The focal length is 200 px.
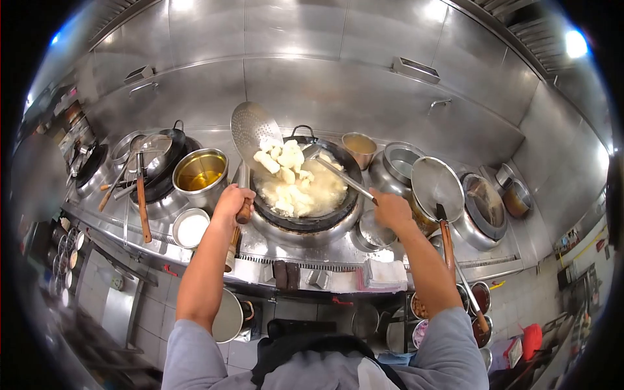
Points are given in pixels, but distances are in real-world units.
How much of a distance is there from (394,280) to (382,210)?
0.307m

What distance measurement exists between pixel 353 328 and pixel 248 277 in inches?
25.27

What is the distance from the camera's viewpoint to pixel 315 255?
2.596ft

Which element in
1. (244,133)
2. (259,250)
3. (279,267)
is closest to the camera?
(279,267)

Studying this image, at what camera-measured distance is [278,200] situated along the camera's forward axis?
68.8cm

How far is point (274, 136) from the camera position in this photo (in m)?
0.773

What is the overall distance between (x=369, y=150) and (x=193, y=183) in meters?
0.874

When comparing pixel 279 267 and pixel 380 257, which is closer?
pixel 279 267

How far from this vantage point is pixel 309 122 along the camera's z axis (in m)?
1.285

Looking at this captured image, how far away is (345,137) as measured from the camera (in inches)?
40.37

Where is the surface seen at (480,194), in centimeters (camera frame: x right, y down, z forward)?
(116.2, -3.4, 107.2)

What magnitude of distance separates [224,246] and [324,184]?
18.19 inches

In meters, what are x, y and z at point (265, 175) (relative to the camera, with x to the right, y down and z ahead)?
(-0.193, -0.091, 0.731)

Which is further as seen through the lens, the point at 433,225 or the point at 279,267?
the point at 433,225

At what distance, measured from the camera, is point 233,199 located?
40.8cm

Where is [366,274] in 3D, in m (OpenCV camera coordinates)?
(0.166, 0.252, 0.627)

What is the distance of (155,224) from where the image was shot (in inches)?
30.23

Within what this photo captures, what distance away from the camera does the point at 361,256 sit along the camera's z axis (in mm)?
795

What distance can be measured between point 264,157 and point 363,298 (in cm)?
90.6

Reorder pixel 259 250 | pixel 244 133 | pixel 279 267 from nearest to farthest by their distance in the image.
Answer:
pixel 279 267 → pixel 244 133 → pixel 259 250

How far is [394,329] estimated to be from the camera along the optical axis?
75.5 cm

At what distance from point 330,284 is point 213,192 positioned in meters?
0.547
